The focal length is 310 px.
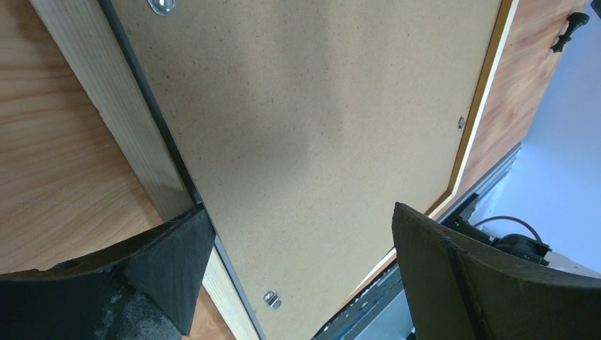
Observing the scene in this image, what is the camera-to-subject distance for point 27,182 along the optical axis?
11.1 cm

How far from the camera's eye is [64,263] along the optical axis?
7.6 centimetres

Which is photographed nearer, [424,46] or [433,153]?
[424,46]

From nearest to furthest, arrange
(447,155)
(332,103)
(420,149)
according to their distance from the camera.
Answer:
1. (332,103)
2. (420,149)
3. (447,155)

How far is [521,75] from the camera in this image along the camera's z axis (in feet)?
1.46

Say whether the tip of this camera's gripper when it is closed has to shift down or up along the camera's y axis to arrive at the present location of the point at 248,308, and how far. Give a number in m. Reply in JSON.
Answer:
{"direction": "down", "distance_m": 0.079}

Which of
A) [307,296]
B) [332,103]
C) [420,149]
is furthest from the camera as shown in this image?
[420,149]

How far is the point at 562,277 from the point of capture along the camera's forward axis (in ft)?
0.22

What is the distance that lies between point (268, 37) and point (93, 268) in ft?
0.36

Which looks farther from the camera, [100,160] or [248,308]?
[248,308]

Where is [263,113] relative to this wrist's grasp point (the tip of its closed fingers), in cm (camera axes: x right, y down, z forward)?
(-2.0, -4.7, 0.3)

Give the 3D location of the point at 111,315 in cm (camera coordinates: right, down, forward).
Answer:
(-4.4, 3.2, 6.8)

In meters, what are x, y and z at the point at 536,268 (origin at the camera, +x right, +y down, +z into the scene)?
(0.058, 0.024, 0.077)

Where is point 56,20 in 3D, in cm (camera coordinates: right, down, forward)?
(-6.9, -4.2, 8.4)

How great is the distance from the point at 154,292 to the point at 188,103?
74 mm

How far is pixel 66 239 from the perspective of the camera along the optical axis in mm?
129

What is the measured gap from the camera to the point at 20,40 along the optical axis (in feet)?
0.30

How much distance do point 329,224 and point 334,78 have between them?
4.59 inches

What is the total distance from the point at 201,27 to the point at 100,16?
3.4cm

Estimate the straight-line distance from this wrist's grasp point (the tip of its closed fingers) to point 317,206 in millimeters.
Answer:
73

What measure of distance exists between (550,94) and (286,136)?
68.0 cm

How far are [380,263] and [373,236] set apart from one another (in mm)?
73

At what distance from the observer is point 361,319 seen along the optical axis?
1.539ft

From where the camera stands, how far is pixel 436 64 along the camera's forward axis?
0.815ft

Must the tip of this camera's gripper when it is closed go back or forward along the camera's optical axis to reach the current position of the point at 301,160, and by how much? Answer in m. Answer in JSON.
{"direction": "forward", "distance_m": 0.038}

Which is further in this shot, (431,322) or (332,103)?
(332,103)

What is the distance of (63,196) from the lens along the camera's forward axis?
12.1cm
